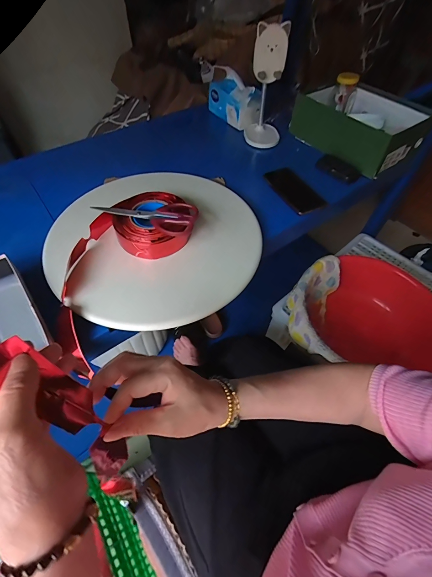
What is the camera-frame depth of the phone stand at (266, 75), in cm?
73.8
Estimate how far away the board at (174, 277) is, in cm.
56.6
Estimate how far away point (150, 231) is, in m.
0.523
